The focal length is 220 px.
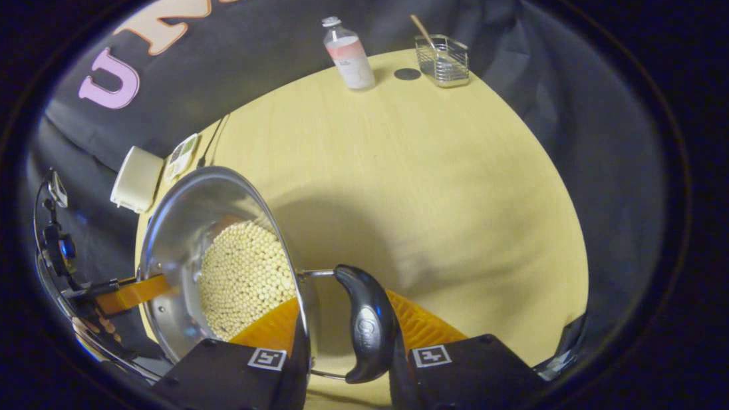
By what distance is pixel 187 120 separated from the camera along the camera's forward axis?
44.8 cm

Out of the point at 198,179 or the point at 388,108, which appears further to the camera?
the point at 388,108

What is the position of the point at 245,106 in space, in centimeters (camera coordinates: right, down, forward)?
(-33.9, -33.3, 49.0)

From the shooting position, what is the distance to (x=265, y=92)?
0.477m

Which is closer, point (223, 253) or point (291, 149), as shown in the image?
point (223, 253)

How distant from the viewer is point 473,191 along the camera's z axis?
0.894 feet

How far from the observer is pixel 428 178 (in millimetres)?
294

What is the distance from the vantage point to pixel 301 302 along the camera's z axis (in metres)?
0.099

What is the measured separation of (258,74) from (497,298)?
71.9cm

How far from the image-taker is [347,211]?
0.301m

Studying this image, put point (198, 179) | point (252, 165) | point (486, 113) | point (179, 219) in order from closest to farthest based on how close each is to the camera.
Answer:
point (198, 179), point (179, 219), point (486, 113), point (252, 165)

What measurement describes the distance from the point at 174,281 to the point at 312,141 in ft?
1.156

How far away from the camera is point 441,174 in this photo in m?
0.292

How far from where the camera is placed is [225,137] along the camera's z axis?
17.91 inches

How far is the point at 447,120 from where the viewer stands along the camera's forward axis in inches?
12.69

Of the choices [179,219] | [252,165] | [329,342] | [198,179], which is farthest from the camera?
[252,165]

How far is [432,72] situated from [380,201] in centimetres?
31.1

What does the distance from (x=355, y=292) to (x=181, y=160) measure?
69.1 cm

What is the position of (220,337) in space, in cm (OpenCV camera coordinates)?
(-17.1, 18.6, 16.7)

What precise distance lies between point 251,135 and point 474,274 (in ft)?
1.738

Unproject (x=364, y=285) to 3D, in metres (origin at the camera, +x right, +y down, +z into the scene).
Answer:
(0.001, 0.049, 0.109)

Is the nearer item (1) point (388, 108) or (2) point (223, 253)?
(2) point (223, 253)

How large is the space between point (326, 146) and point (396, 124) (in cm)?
12.9
